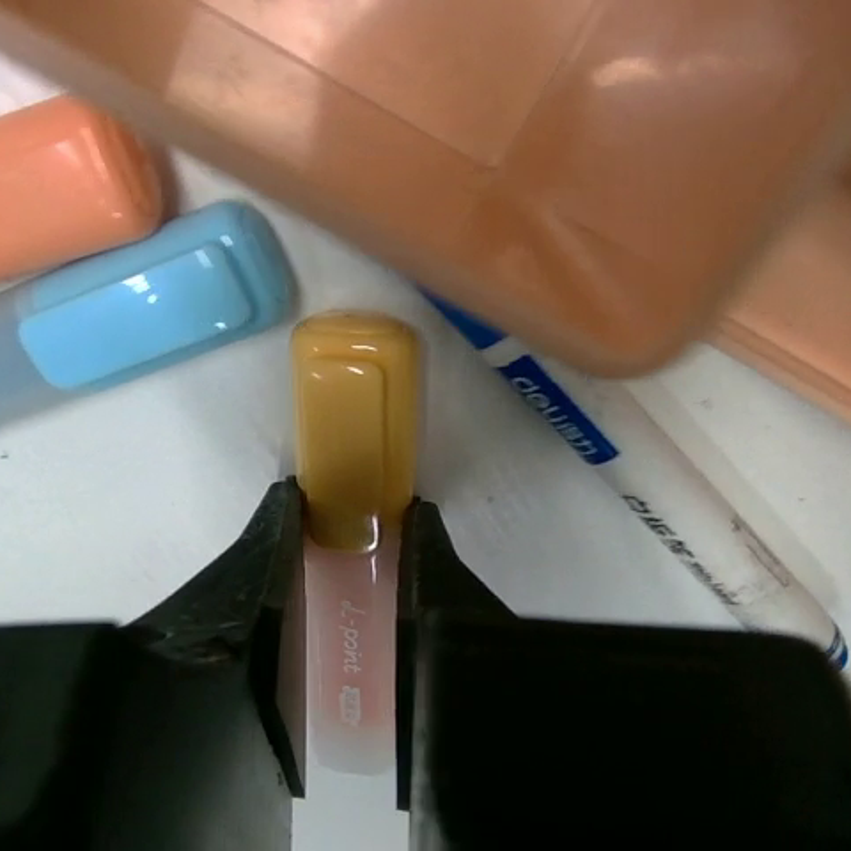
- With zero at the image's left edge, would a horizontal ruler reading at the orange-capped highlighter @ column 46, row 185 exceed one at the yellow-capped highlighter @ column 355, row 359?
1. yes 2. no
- 2.
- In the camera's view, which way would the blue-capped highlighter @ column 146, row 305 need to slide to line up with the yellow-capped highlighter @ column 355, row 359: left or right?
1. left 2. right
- 2.
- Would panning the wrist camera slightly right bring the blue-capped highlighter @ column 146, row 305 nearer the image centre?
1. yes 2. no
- 2.
